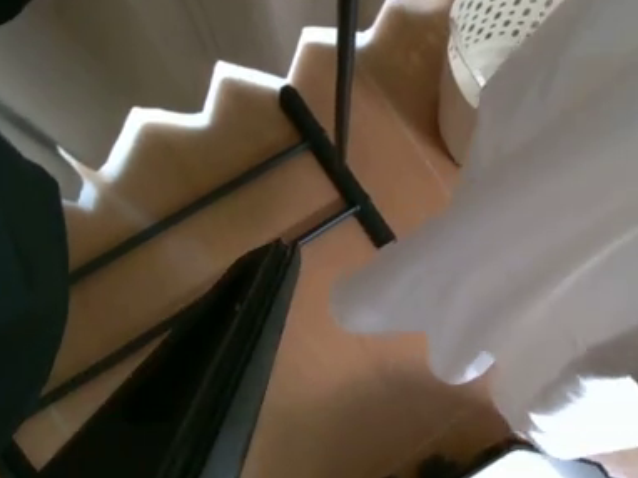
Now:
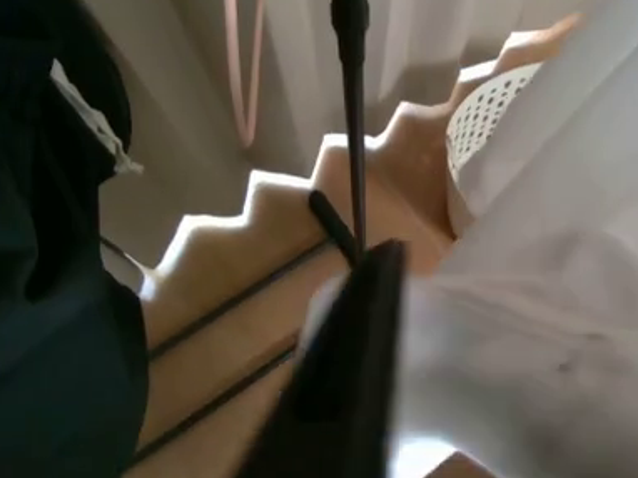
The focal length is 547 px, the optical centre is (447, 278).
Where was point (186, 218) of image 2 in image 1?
[135, 110]
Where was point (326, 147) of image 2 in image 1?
[305, 43]
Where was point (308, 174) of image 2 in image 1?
[283, 72]
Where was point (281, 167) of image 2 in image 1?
[252, 61]
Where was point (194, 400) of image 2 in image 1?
[146, 320]
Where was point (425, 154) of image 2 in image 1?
[414, 53]
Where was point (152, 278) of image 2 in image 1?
[94, 183]
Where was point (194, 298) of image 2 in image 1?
[145, 204]
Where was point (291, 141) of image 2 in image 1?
[265, 23]
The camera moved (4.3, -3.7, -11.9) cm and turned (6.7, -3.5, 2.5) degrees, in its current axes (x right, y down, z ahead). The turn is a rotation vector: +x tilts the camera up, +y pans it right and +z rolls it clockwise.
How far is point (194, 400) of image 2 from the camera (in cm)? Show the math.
Match in image 1: (146, 320)
Lens distortion: small
Corrected for the turn = (146, 320) rotated by (-6.7, 3.5, -2.5) degrees = (187, 395)
Parallax in x = 187 - 194 = -7 px, too small to triangulate
Depth: about 113.9 cm
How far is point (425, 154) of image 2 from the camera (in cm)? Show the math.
Match in image 1: (414, 53)
Lens distortion: small
Corrected for the turn = (414, 53) rotated by (-6.7, 3.5, -2.5) degrees = (440, 126)
Parallax in y = 126 - 154 = -28 px
Pixels from centre = 126 - 278 = -152 px
Depth = (focal length * move down - pixels from centre * move ahead) / parallax = (547 * (-3.7) - (-152) * (-11.9)) / (-28) = (-2023.9 - 1808.8) / (-28) = -3832.7 / (-28) = 136.9 cm
